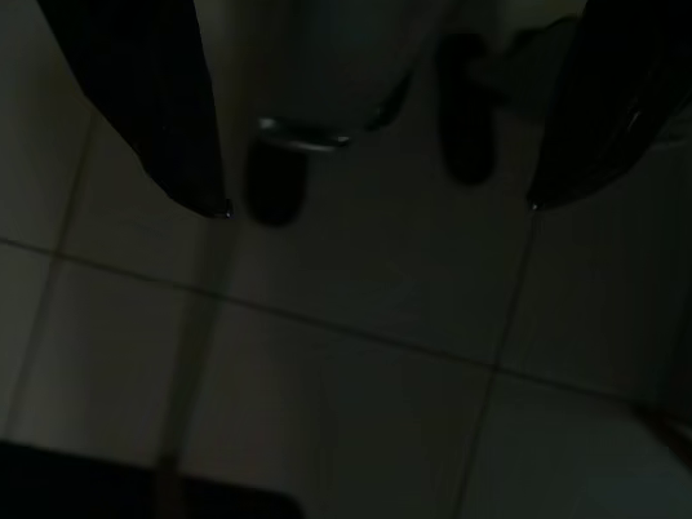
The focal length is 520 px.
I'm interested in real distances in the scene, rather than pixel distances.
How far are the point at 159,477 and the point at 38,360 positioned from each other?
0.644 feet

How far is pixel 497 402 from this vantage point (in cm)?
67.7

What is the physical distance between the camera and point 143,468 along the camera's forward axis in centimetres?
61.3

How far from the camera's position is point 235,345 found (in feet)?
2.038

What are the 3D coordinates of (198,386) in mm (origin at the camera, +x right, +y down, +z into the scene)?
(-175, 150, 617)

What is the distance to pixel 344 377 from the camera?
2.111 feet

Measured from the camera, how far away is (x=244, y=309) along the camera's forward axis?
620 millimetres

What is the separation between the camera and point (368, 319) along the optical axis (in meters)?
0.645

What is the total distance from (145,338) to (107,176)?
0.633 feet

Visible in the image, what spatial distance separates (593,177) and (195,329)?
0.573 meters

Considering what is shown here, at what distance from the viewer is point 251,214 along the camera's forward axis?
0.611 m

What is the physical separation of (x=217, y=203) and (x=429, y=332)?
57.1 centimetres

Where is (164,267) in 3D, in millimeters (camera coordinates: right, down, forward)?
(-211, 10, 605)

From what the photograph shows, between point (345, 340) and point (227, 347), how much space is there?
14.1 cm

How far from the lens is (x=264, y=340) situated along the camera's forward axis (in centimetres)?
62.6

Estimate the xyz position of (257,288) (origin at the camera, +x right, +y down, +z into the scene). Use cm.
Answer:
(-10.5, 3.4, 62.0)

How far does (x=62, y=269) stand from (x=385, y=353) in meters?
0.397

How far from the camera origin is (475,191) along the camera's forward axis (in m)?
0.644
